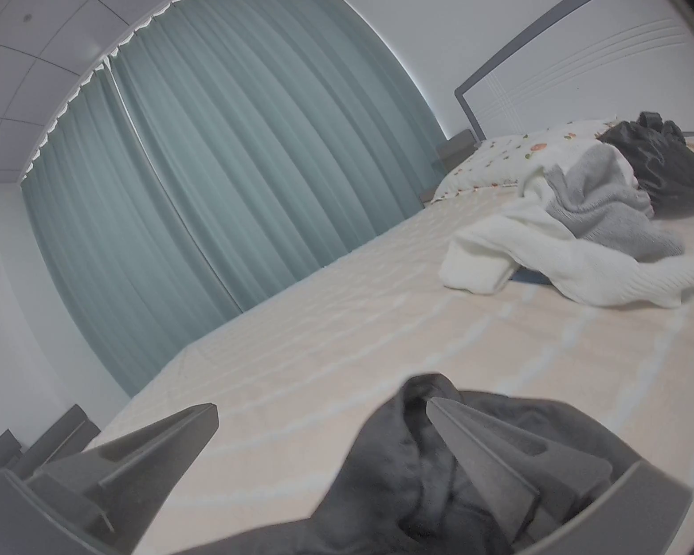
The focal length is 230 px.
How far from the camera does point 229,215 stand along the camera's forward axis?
1.25m

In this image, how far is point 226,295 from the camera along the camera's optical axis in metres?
1.35

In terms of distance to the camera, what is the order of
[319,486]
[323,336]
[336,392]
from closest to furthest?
[319,486]
[336,392]
[323,336]

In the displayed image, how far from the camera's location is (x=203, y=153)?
1.15 m

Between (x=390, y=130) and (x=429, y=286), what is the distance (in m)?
1.31

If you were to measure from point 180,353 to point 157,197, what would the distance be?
102.3 cm

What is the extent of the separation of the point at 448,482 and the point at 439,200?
1060mm

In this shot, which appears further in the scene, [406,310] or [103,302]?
[103,302]

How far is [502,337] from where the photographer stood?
19.6cm

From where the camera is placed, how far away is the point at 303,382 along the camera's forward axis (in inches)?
11.50

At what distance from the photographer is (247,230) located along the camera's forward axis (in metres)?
1.29

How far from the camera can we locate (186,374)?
593mm

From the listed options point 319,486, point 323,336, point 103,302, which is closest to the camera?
point 319,486

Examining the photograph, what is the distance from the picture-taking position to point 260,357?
0.45 m

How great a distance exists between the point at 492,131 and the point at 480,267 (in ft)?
3.50

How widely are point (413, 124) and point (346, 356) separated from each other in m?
1.54

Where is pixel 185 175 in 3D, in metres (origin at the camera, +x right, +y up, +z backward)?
(-0.991, 0.659, -1.159)

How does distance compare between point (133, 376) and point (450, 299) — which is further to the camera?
point (133, 376)

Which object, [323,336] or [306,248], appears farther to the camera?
[306,248]

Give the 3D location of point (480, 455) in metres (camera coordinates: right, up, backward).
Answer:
(0.046, -0.057, -0.058)

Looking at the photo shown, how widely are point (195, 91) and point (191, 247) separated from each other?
1.05 meters

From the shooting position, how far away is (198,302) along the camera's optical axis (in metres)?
1.34

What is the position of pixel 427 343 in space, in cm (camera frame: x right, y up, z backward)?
(9.1, -7.3, -24.7)
